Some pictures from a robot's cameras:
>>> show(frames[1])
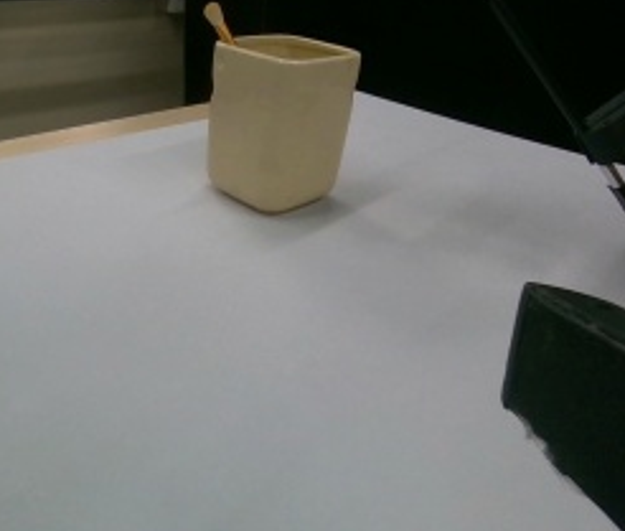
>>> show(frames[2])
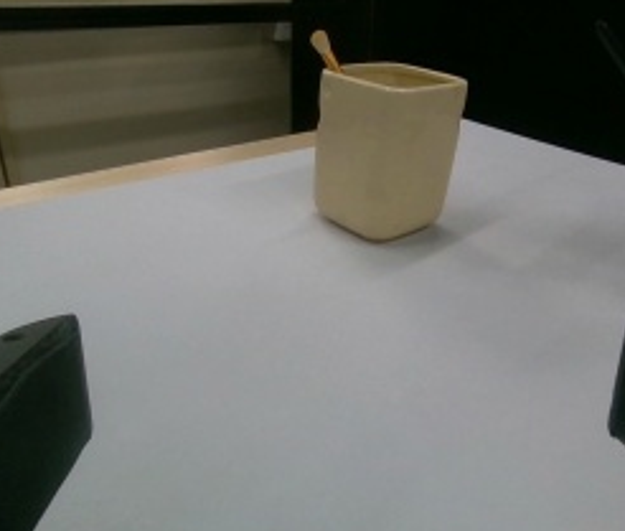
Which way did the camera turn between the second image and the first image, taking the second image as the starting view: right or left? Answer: right
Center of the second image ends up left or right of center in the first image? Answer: left
